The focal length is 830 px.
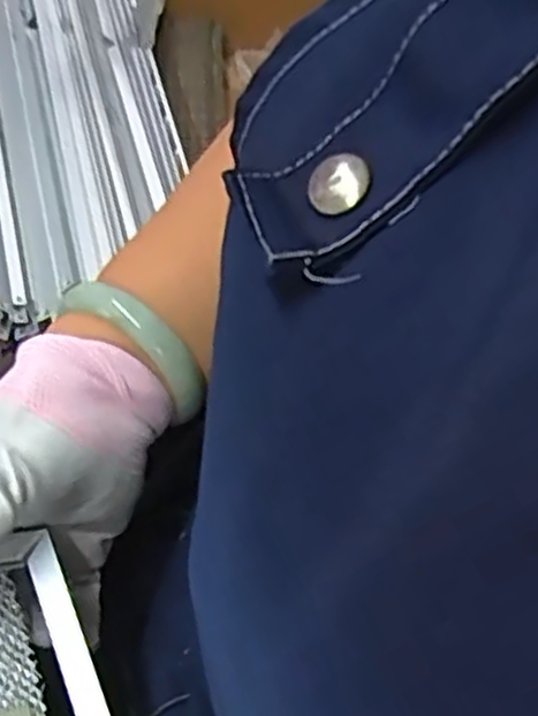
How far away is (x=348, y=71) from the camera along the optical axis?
0.22m

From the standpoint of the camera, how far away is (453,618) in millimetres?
146

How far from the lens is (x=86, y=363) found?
0.32 m

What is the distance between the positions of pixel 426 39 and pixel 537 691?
0.13 m

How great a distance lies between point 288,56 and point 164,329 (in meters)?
0.13

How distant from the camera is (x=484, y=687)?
5.52 inches

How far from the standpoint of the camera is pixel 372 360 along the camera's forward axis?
0.18m

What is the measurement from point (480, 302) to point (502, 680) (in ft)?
0.23

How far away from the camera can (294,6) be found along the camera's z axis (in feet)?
3.78

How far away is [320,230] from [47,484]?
6.15 inches

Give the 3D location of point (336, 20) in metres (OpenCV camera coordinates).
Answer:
(0.015, -0.077, 0.218)

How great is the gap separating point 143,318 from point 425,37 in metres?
0.17

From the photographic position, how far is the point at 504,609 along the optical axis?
0.14 metres

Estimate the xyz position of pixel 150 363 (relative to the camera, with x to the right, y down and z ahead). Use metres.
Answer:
(-0.048, 0.004, 0.335)

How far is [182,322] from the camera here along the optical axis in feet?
1.13

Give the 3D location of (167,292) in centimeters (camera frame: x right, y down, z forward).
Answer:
(-4.2, -2.4, 34.3)

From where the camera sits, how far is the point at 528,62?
0.18 metres
